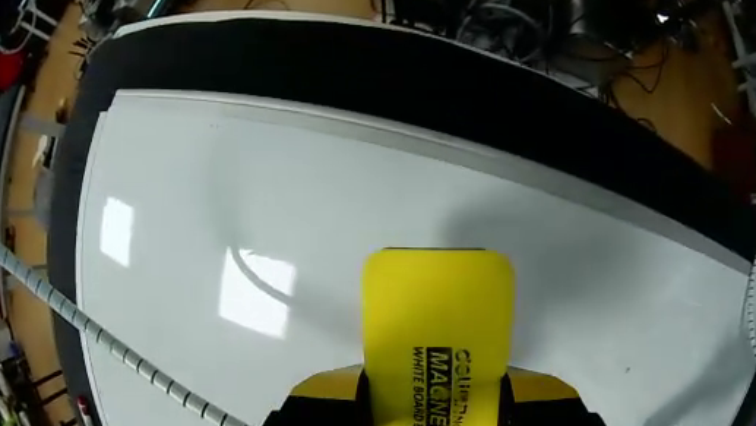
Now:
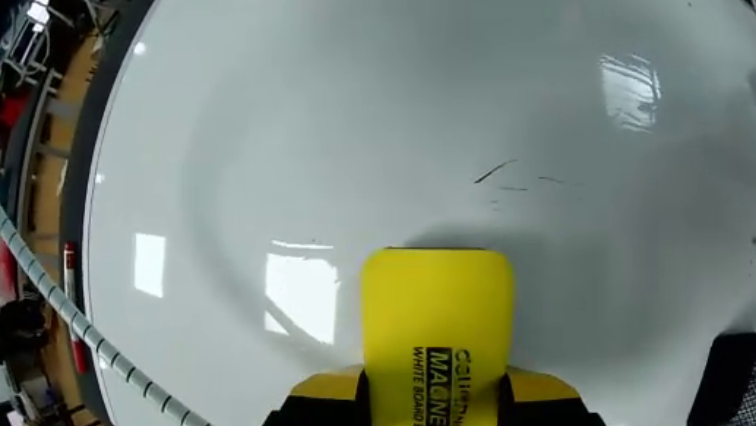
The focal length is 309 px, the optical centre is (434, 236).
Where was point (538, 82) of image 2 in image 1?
out of view
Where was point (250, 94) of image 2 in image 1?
out of view
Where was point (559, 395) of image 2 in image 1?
on the gripper
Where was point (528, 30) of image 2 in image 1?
out of view
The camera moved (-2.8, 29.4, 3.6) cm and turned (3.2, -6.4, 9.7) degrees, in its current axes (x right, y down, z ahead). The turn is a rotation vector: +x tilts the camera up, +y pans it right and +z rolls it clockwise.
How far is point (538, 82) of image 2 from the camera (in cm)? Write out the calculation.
Match in image 1: out of view, so can't triangulate
Estimated depth ≈ 13.8 cm
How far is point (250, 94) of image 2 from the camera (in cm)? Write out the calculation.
Match in image 1: out of view, so can't triangulate
Estimated depth ≈ 13.9 cm
